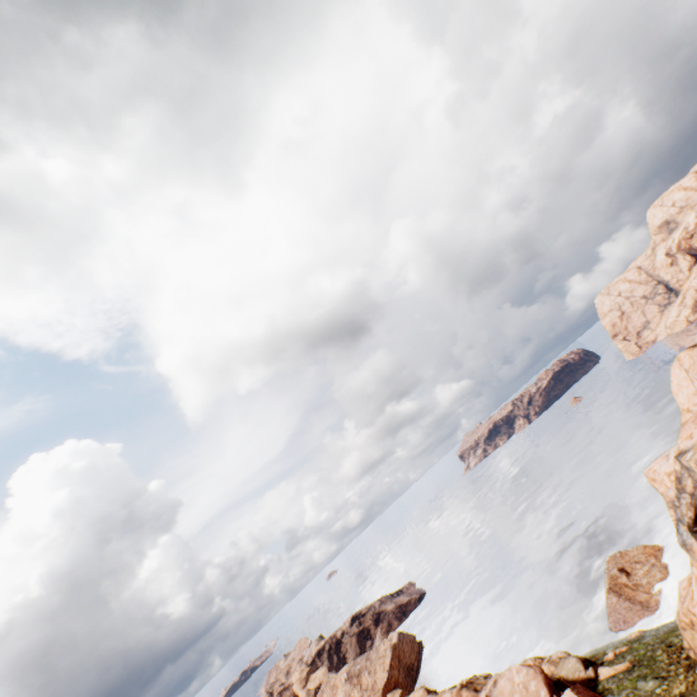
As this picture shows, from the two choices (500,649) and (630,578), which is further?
(500,649)

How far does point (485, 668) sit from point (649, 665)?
106 feet

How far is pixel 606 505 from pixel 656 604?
32135 millimetres

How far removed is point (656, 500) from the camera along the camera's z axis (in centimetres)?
6250

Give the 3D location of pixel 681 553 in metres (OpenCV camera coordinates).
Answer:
(42.44, 26.29, 48.53)

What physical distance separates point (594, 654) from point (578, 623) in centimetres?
795

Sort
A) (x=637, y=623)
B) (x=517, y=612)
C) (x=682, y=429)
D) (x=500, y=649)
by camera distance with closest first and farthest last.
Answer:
(x=682, y=429) < (x=637, y=623) < (x=500, y=649) < (x=517, y=612)

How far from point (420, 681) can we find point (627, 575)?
44.6 metres

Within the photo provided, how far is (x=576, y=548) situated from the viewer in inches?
2711

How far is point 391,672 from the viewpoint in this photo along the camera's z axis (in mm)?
69224

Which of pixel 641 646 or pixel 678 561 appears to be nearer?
pixel 641 646

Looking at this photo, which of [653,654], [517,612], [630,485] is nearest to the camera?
[653,654]

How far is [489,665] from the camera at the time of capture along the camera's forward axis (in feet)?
195

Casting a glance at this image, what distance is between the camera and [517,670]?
4025cm

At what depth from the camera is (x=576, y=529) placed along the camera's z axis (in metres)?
74.8

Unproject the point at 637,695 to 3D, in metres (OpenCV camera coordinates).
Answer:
(25.19, 30.15, 32.58)

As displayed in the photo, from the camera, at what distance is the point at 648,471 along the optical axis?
27.4m

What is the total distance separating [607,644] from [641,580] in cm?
953

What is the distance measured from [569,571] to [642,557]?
15.8m

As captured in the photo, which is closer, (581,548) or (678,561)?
(678,561)

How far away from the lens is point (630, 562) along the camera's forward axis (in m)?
52.7

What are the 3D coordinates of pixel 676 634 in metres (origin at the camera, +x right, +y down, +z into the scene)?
(32.74, 28.56, 37.60)

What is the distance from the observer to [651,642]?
3885cm
